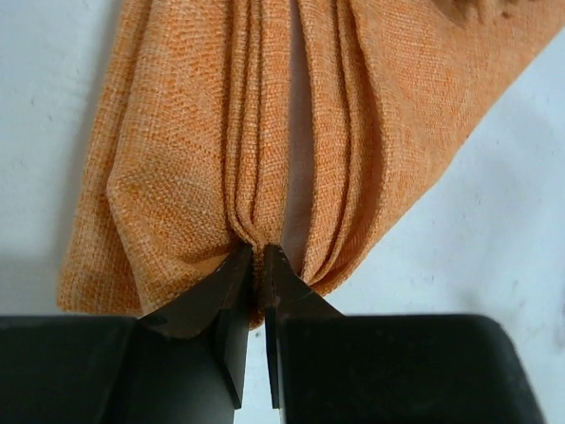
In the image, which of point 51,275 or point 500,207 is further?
point 500,207

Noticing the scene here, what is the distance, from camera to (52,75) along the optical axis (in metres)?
0.113

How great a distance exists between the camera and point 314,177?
5.71 inches

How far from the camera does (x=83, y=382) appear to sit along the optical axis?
1.18 inches

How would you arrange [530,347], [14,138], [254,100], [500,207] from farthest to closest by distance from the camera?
[530,347], [500,207], [254,100], [14,138]

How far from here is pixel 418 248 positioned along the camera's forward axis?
0.233 metres

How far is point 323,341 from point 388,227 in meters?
0.139

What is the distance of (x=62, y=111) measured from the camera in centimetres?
11.6

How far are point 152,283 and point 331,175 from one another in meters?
0.079

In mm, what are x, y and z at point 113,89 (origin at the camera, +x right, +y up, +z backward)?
(-54, 39, -117)

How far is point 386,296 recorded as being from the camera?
22.2 cm

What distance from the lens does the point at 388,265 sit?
8.63 inches

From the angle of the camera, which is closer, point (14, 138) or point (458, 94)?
point (14, 138)

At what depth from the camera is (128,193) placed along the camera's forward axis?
0.376 feet

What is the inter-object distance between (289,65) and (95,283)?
0.340 ft

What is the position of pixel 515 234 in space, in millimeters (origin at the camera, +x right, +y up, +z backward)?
(193, -19, -308)

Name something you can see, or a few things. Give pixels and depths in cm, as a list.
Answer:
- cloth [190, 121]: 12.2 cm

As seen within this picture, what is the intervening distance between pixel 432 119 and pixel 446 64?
30 millimetres
